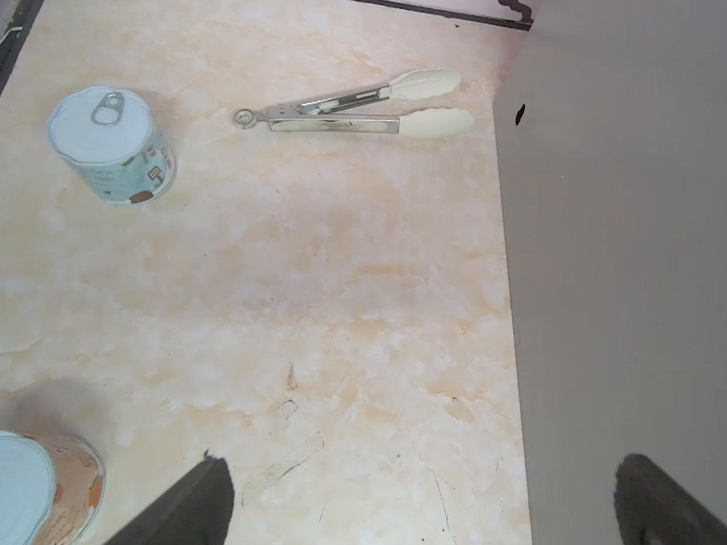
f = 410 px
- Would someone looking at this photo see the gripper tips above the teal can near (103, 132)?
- No.
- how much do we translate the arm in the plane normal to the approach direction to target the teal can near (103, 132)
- Left 25.3 cm; up 1.9 cm.
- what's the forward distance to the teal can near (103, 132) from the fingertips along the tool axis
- 27.7 cm.
